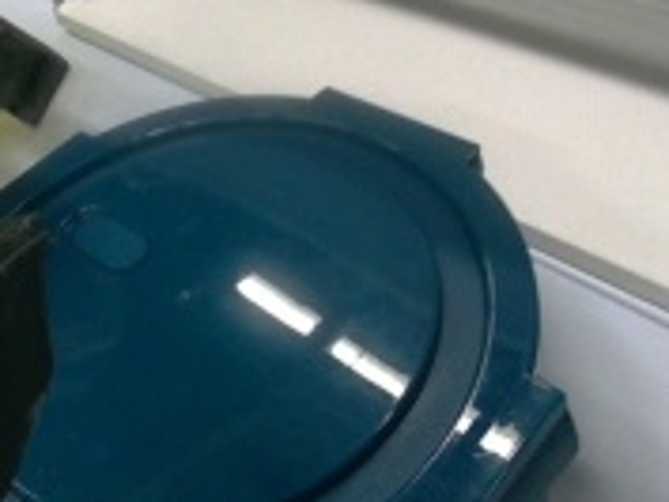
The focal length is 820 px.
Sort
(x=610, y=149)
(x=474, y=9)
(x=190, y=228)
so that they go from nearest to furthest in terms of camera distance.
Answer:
(x=190, y=228), (x=610, y=149), (x=474, y=9)

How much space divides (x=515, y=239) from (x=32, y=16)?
329 millimetres

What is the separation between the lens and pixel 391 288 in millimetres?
178

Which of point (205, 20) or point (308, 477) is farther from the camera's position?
point (205, 20)

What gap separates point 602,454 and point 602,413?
0.041 feet

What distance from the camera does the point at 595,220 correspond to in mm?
254

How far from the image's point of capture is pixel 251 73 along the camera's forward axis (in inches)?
13.06

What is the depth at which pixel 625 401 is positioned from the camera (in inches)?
8.95

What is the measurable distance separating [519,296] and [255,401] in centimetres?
5.9

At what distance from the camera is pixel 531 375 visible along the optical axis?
0.525 feet

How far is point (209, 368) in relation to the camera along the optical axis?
0.169 m

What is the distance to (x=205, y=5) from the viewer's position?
1.226 ft

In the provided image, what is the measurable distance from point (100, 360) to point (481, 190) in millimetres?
95

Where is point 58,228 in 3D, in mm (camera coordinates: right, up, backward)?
(-69, 6, -202)

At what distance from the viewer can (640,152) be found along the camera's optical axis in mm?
271

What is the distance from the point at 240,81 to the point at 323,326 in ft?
0.599

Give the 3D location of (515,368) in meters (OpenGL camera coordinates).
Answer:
(0.035, -0.022, -0.161)

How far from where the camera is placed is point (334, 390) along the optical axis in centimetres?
16.2

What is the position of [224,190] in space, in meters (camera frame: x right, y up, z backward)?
(-0.028, 0.015, -0.205)

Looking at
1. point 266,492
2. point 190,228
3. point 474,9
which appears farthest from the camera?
point 474,9

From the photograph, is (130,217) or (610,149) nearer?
(130,217)

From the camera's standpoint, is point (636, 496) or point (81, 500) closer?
point (81, 500)

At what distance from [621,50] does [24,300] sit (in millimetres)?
276
